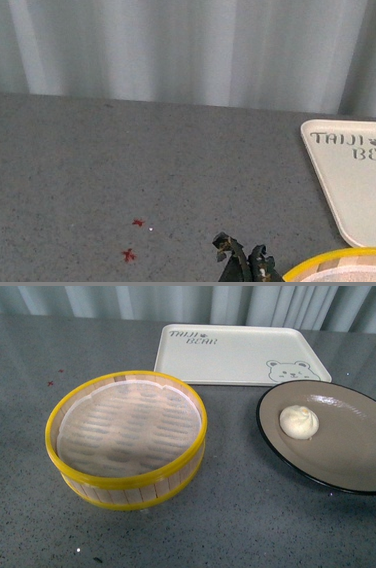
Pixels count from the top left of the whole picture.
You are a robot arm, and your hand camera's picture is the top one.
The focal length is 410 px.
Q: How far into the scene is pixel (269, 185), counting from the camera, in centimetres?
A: Around 49.5 cm
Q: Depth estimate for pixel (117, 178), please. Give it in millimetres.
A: Around 500 mm
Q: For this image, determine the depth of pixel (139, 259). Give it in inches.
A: Around 15.0 in
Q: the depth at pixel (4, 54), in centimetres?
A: Around 67.7 cm
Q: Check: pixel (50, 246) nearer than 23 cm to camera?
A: No
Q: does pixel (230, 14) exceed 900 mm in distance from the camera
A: No
